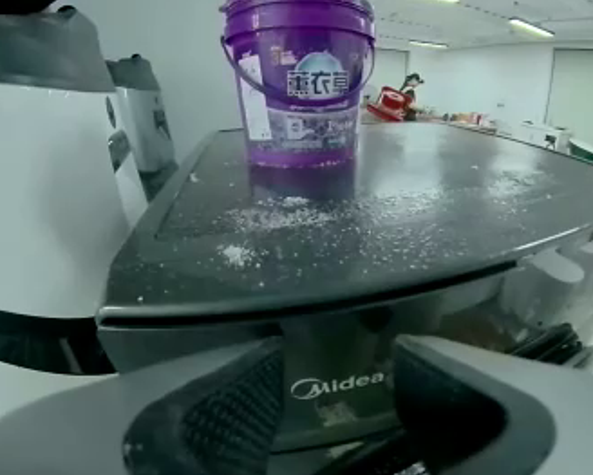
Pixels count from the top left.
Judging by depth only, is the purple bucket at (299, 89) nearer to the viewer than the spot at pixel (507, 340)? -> Nope
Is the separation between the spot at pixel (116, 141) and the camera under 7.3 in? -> Nope
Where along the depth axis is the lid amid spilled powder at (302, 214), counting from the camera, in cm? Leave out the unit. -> 18.5
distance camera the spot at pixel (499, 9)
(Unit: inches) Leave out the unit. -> 110.3
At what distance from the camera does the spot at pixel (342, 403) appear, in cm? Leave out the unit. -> 12.6
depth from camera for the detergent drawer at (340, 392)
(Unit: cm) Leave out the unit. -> 12.5
